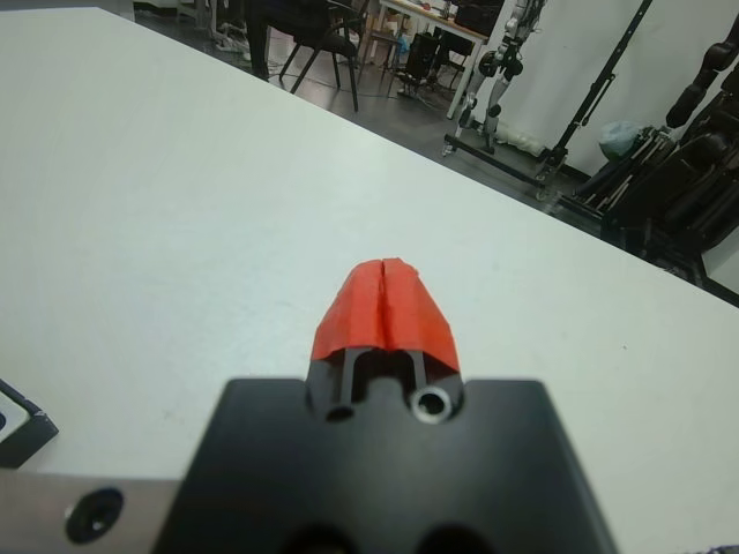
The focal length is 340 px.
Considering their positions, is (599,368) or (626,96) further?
(626,96)

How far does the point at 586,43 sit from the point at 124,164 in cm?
343.2

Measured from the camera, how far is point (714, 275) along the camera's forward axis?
87.95 inches

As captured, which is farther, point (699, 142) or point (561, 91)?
point (561, 91)

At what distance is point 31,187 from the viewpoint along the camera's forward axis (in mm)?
269

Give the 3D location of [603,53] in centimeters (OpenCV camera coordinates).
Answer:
(169.0, -185.8, 256.5)

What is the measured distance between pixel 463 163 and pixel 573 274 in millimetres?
2573

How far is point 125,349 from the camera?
19.9 cm

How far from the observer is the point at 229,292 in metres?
0.250

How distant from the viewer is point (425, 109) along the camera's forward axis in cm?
349.4

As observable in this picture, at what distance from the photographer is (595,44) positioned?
256.3cm

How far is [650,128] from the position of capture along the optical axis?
2346 mm

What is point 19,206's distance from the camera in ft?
0.828

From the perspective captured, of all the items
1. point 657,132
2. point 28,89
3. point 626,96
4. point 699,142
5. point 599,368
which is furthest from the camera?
point 626,96

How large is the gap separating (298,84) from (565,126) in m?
2.232

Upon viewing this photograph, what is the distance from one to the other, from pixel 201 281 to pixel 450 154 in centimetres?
285.5

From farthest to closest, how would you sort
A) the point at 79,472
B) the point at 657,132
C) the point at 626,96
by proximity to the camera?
the point at 626,96 → the point at 657,132 → the point at 79,472

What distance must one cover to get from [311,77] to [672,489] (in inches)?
142.03

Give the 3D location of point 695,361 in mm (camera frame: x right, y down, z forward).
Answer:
(325, 65, 350)

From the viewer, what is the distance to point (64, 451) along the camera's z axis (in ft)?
0.513

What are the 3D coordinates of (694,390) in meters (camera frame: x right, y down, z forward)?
(0.293, 0.086, 0.316)

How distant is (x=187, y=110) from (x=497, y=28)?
3.330 meters

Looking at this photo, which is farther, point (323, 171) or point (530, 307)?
point (323, 171)
